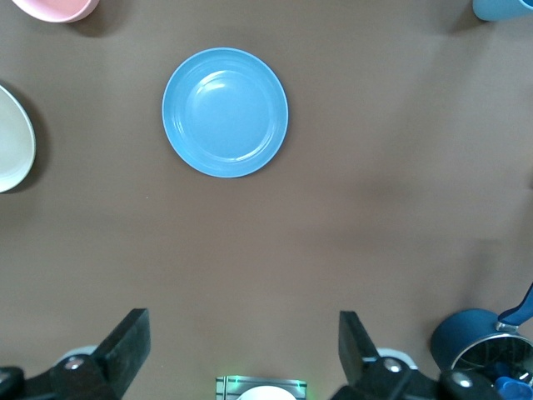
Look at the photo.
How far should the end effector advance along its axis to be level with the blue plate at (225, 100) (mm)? 379
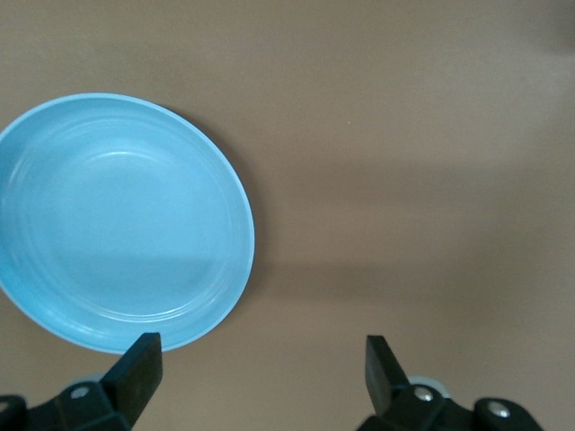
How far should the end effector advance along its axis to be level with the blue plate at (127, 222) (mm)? 112
